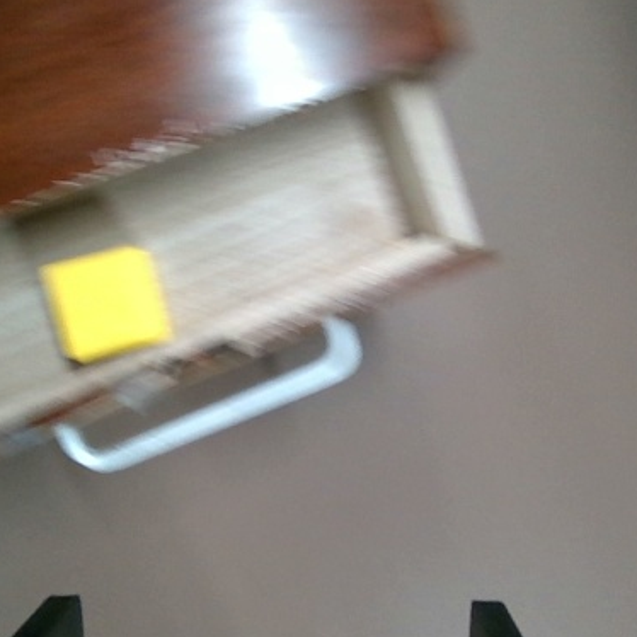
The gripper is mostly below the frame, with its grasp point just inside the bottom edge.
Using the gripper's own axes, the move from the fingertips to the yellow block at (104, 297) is 0.099 metres to the left, 0.080 metres up and 0.178 metres forward.
